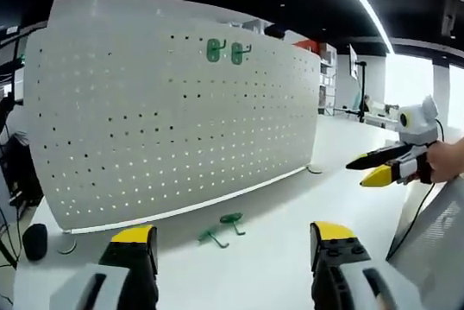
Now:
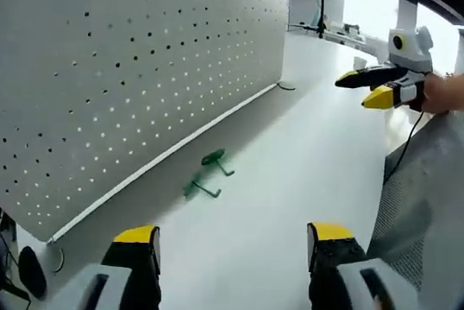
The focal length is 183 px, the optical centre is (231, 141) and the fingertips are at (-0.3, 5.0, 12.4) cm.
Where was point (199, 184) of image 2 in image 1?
[213, 235]
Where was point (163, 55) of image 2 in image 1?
[207, 128]
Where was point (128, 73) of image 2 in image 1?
[178, 136]
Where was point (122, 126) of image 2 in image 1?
[164, 174]
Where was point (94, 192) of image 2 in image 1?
[123, 215]
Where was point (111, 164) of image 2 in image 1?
[146, 199]
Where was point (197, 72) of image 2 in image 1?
[232, 148]
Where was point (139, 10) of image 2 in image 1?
[194, 88]
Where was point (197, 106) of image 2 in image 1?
[228, 175]
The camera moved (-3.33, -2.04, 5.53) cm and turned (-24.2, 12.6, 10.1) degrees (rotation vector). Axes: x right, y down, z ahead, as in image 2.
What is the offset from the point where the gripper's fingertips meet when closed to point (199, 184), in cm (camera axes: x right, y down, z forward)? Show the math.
Match in image 1: (213, 235)
Lens distortion: too large to triangulate
Depth by eye: about 25.6 cm
Right of the camera: about -4.7 cm
Down from the camera: about 6.2 cm
Offset = (right, down, depth) - fingertips = (-4.7, 6.2, 25.6) - (-0.3, 5.0, 12.4) = (-4.4, 1.2, 13.2) cm
If I closed now, would that point be between the fingertips? no
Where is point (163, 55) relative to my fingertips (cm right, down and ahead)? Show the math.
Match in image 1: (207, 128)
Lens distortion: too large to triangulate
Depth by eye: about 22.3 cm
Right of the camera: about -9.6 cm
Down from the camera: about -12.0 cm
Offset = (right, down, depth) - fingertips = (-9.6, -12.0, 22.3) - (-0.3, 5.0, 12.4) = (-9.3, -17.0, 9.9) cm
If I closed now, would that point be between the fingertips? no
